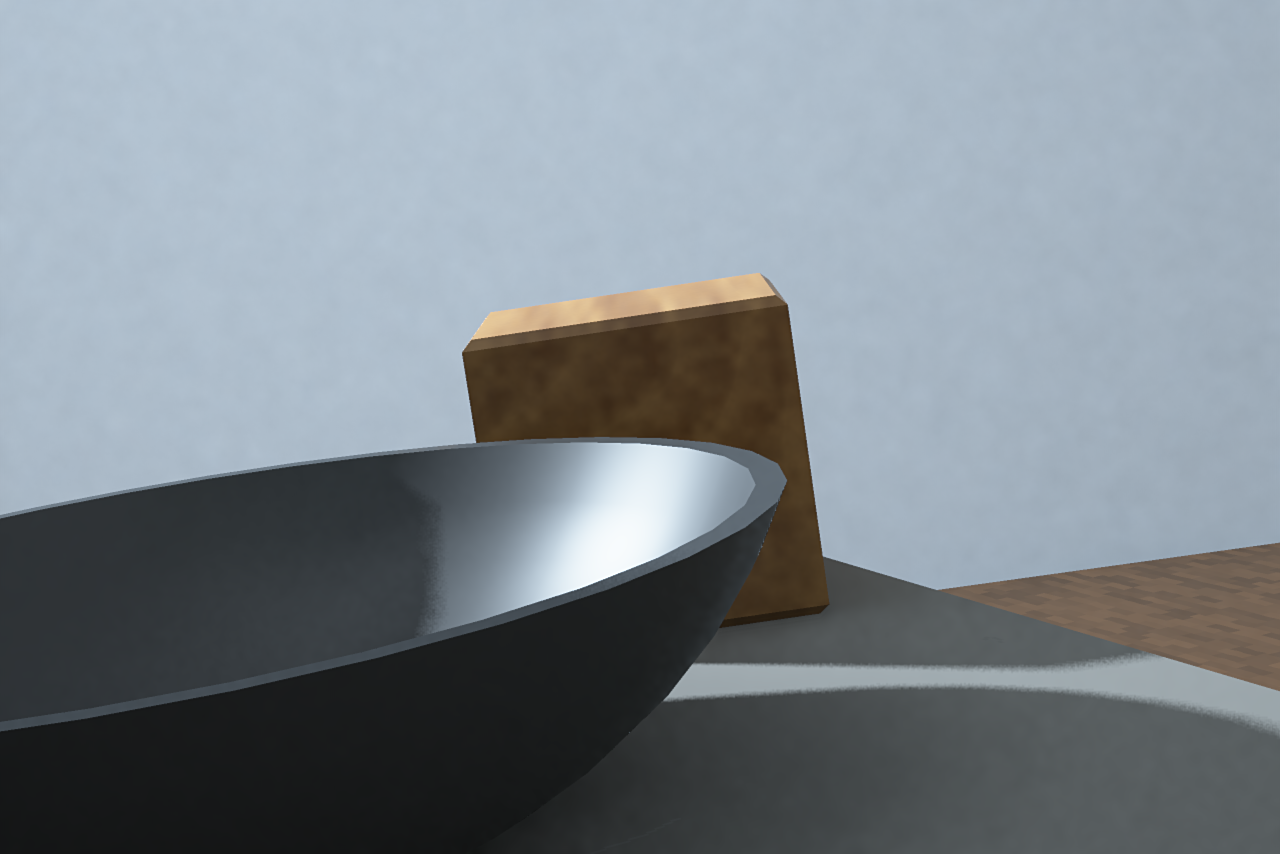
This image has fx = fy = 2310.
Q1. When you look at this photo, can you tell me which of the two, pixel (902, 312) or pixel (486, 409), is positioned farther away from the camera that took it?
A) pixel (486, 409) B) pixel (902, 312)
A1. B

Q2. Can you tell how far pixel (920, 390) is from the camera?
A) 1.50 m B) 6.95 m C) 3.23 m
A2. C

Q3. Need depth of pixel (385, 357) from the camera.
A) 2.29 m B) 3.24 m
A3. B

